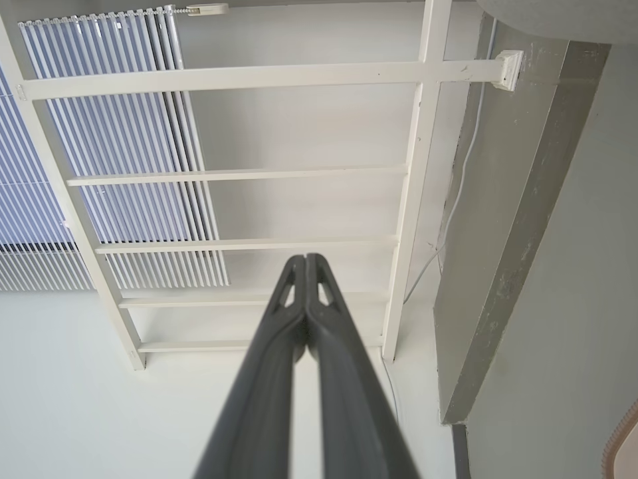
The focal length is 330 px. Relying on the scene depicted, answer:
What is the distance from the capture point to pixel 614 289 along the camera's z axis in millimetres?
545

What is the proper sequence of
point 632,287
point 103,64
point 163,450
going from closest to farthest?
point 632,287
point 103,64
point 163,450

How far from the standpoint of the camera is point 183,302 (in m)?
0.959

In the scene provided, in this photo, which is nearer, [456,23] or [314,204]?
[456,23]

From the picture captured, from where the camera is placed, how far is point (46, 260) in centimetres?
111.7

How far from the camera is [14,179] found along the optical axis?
964 mm

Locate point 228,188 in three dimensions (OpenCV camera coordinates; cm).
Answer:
(-29.2, -16.3, 102.7)

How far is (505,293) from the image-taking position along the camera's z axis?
782 millimetres

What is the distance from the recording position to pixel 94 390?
1.047 m

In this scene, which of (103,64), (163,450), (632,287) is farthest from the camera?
(163,450)

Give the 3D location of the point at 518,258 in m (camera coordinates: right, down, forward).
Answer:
(0.429, 0.041, 0.731)

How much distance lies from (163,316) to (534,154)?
3.663ft

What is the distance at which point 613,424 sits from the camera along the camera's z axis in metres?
0.545

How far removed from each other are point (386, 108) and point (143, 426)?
4.087ft

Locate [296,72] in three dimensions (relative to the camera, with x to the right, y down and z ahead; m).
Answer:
(-0.046, -0.333, 0.643)

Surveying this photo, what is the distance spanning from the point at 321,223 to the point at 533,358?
67.0 centimetres

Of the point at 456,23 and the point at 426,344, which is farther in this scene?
the point at 426,344

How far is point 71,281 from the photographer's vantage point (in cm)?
117.3

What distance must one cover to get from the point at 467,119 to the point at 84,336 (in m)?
1.424

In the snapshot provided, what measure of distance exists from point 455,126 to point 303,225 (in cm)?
54.1

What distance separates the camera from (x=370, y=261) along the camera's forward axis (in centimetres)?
116.5

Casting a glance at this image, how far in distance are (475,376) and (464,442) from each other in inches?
11.42
